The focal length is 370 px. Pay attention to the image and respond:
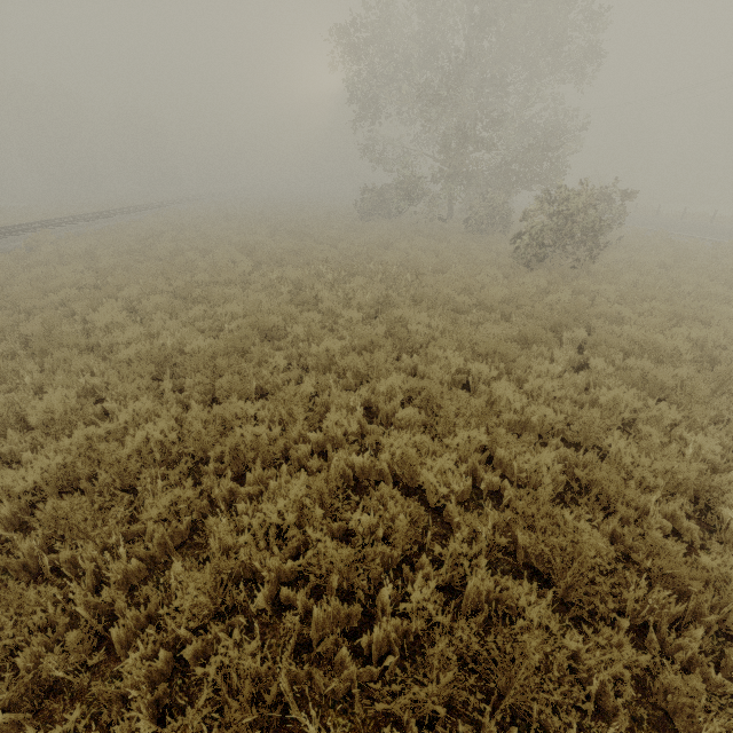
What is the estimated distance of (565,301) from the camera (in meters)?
9.88

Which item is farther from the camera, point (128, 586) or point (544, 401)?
point (544, 401)

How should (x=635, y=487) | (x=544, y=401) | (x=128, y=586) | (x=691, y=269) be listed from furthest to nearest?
(x=691, y=269), (x=544, y=401), (x=635, y=487), (x=128, y=586)

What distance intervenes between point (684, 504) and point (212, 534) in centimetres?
526

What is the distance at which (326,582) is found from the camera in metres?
3.50

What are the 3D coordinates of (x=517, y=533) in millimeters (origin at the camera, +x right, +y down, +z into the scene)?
(1437, 1591, 3498)

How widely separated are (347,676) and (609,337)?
7.55m

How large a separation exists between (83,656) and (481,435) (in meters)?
4.40

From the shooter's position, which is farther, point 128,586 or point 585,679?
point 128,586

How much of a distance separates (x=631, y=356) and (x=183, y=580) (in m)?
8.26

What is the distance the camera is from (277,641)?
3.13m

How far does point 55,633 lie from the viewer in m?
2.96

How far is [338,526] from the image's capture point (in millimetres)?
3957

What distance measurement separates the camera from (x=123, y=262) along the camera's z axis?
46.7ft

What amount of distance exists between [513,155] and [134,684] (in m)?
26.9

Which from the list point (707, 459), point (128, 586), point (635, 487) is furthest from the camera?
point (707, 459)

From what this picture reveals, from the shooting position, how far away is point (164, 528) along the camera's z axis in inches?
157

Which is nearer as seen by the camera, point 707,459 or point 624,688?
point 624,688

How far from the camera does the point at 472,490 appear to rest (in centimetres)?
464

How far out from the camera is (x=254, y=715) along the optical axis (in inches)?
91.7

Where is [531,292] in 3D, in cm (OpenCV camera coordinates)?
(497, -222, 1102)
